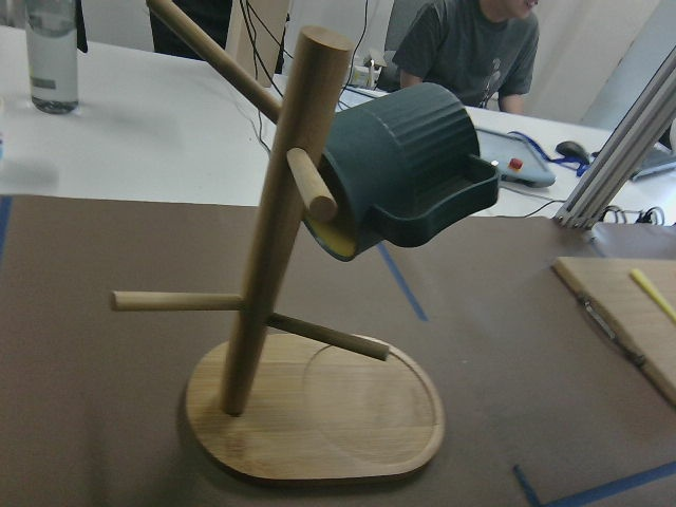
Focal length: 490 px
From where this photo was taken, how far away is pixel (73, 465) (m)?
0.327
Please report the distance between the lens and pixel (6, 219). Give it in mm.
450
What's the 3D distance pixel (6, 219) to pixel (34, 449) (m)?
0.227
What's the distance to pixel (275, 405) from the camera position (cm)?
38.1
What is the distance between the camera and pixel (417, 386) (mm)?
419
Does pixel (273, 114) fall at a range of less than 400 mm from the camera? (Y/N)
Y
